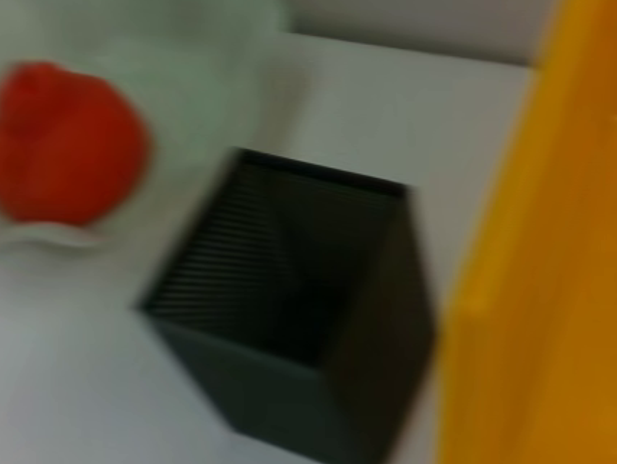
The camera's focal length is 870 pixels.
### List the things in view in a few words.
black square container, rounded red object, yellow-orange object, white surface

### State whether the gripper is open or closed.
can't tell from this view

### Depth estimate for the pen holder at <298, 320>, please.
0.396 metres

### Measure the straight-line distance from point <83, 229> to the pen holder at <298, 320>.
0.132 metres

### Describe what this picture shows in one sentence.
A blurry close view of an open, black, square-sided container on a white surface, with a rounded red object to the left and a large yellow-orange object along the right edge.

### What is the depth value of point <567, 391>?
0.359 metres

